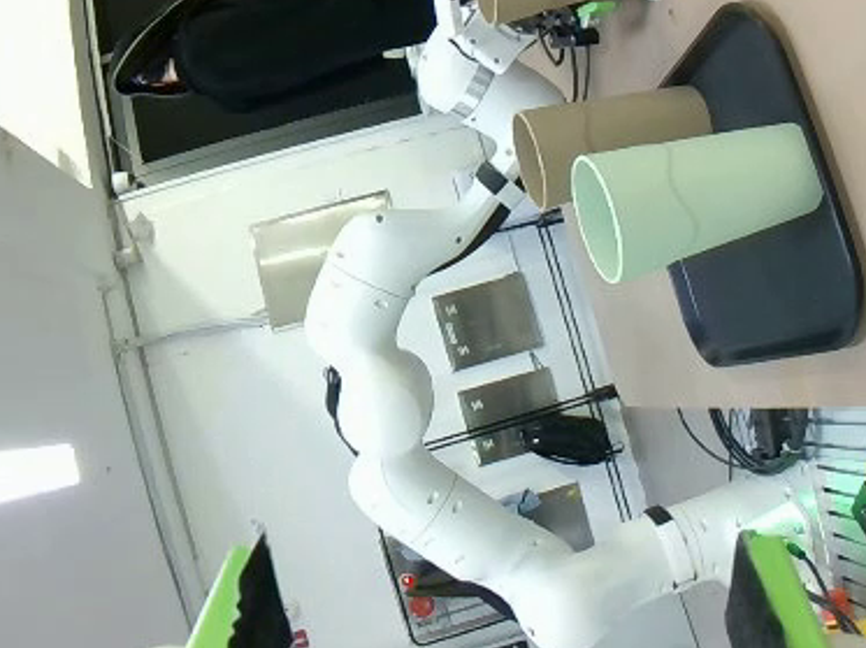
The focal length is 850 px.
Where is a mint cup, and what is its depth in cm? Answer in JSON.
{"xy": [655, 205], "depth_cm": 51.1}
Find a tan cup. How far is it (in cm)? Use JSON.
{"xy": [553, 135], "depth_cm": 65.4}
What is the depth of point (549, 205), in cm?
68.0
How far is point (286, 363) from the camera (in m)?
4.26
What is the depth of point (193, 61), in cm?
236.0
